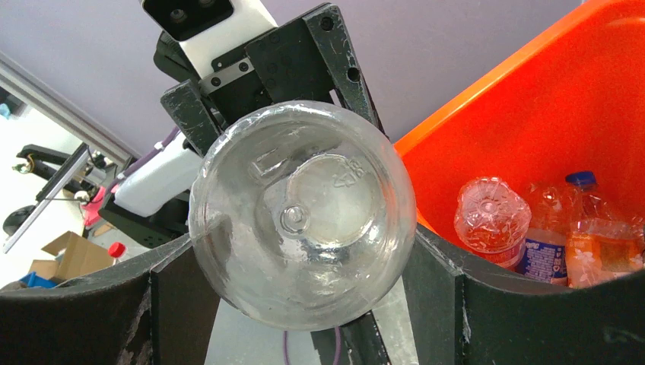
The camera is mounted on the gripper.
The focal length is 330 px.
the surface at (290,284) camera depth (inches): 4.1
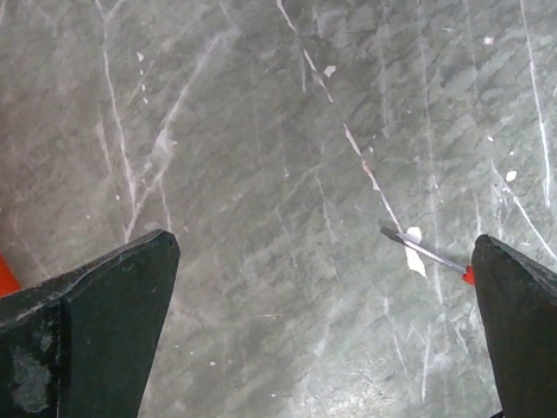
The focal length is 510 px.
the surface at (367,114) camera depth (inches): 13.4
